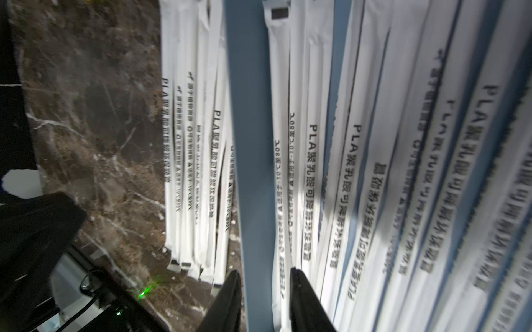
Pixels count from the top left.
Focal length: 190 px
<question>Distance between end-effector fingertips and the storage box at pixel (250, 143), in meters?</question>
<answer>It measures 0.067 m.</answer>
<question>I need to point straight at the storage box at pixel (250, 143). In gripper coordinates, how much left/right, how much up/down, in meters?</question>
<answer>Move 0.008 m to the left and 0.053 m up.</answer>
